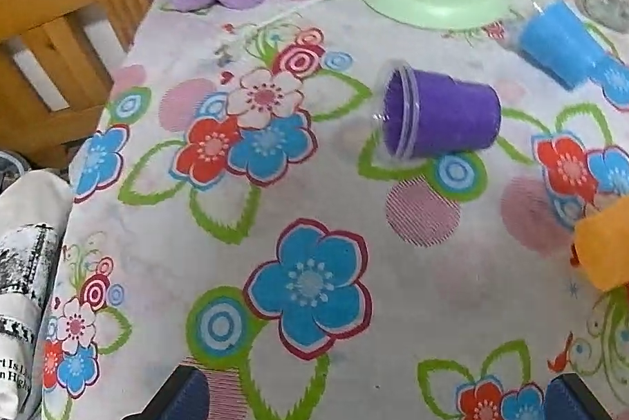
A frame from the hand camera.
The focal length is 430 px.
Assuming the blue cup located at 556,41 stays put, should the purple cup located at 433,113 be carried down or up in the picture to reach it?

Up

Without touching the camera, which way should the purple cup located at 433,113 be moved sideways so that it's centred horizontally in the frame?

Left

Would a person carrying the purple cup located at 433,113 over to the blue cup located at 556,41 have to move it toward the right or the left side of the photo?

Right

